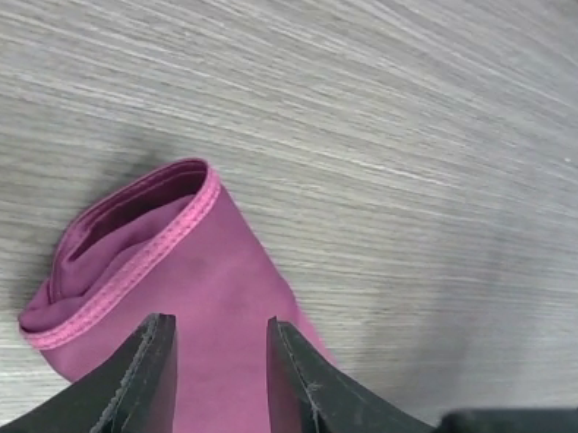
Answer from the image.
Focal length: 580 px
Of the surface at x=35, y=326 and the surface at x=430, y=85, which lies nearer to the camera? The surface at x=35, y=326
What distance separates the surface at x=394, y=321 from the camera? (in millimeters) 323 millimeters
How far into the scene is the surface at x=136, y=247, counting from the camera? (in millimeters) 191 millimeters
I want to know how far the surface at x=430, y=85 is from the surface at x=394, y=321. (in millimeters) 127 millimeters
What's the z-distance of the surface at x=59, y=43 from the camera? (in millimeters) 192 millimeters
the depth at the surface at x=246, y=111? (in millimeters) 243 millimeters
